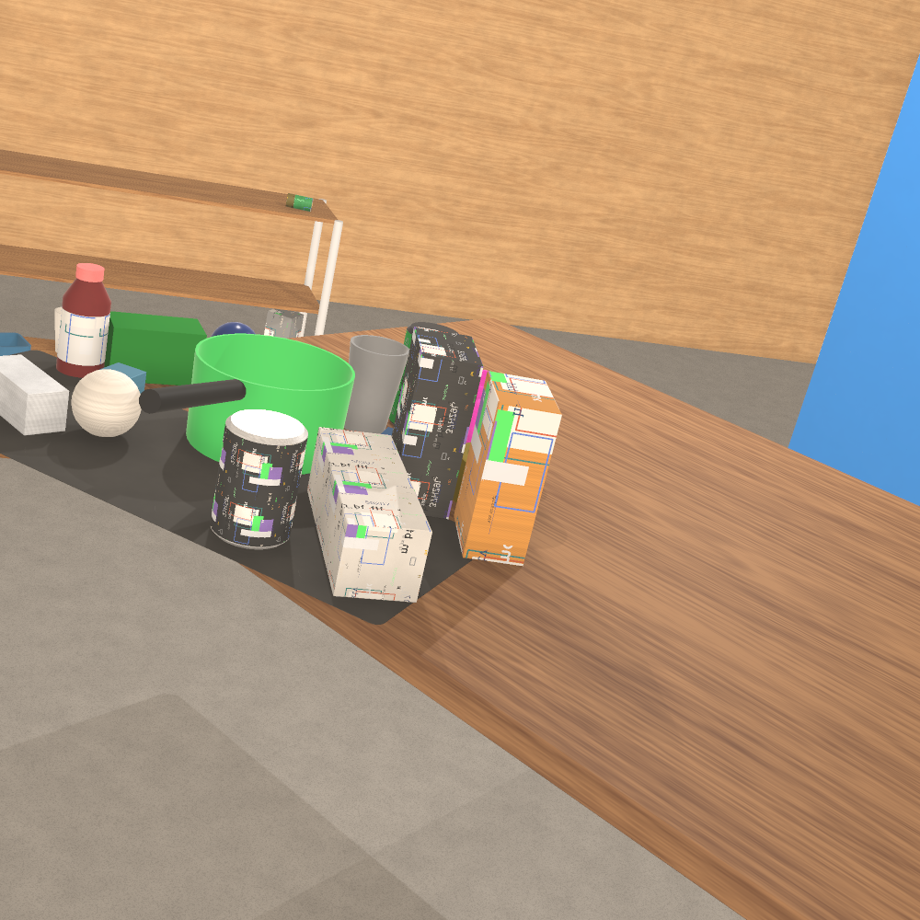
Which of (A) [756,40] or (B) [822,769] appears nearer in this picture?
(B) [822,769]

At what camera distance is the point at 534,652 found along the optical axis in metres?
1.06

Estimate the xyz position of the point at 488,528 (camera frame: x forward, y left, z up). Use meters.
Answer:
(1.184, -0.027, -0.065)

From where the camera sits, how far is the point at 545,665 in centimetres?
104.0

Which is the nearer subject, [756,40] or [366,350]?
[366,350]

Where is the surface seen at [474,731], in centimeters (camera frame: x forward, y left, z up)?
(234.9, -2.7, -51.5)

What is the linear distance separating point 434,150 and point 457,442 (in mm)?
3699

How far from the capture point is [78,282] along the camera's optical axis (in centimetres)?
138.6

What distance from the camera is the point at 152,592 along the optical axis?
8.420 ft

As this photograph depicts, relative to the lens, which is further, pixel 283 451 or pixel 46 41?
pixel 46 41

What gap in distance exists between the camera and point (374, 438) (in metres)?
1.24

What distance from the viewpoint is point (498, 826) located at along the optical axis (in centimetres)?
210.4

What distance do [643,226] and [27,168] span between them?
9.561 ft

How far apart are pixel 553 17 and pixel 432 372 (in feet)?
12.52

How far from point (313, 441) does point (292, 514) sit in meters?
0.17

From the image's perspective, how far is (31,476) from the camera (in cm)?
294.1

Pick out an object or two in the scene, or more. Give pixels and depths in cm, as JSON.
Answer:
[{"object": "ball", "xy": [106, 403], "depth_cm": 123.6}, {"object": "bottle", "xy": [84, 323], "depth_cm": 139.0}]

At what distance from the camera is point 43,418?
1246 mm
